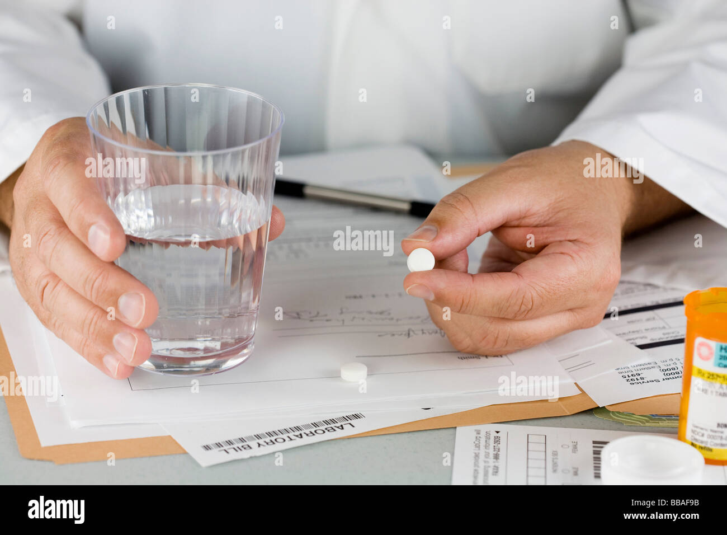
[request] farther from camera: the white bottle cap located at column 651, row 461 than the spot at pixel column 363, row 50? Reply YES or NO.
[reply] NO
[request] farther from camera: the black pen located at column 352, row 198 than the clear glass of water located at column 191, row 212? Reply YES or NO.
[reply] YES
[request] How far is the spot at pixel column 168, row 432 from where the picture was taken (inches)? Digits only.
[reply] 16.2
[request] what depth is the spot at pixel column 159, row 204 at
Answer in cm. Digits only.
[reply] 41.1
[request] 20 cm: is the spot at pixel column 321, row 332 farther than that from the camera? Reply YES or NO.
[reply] YES
